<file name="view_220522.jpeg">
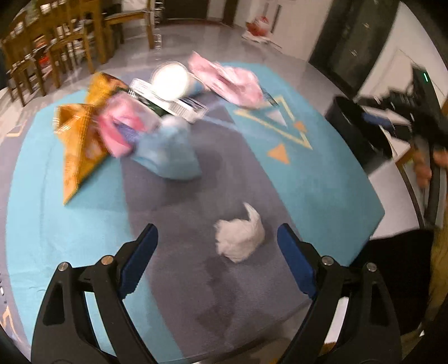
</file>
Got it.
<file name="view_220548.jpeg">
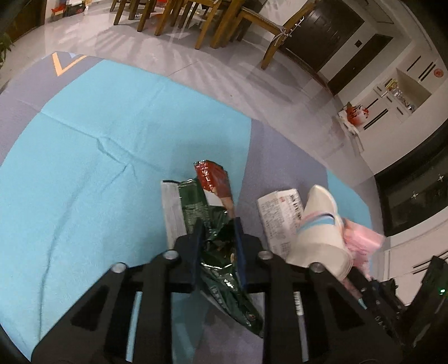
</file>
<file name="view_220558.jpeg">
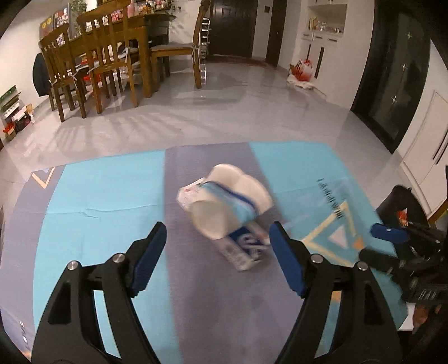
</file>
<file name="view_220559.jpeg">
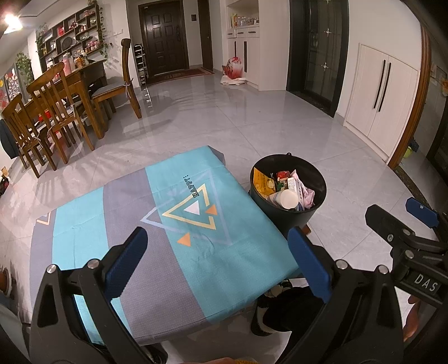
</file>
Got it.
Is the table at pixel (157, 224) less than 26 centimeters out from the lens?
no
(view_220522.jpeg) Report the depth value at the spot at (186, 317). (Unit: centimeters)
About 11.9 centimeters.
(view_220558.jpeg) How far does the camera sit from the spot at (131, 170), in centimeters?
It's 26.7 centimeters away.
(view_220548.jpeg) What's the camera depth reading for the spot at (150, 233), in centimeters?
The spot at (150, 233) sits about 11.6 centimeters away.
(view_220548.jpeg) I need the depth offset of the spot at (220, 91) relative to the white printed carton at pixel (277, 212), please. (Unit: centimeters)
Looks like 62.2 centimeters.
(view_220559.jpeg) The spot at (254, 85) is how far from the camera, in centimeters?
The spot at (254, 85) sits about 213.8 centimeters away.
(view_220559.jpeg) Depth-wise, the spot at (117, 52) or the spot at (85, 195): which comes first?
The spot at (85, 195), I think.
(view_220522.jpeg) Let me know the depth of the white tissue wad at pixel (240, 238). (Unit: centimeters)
Looks like 14.3 centimeters.
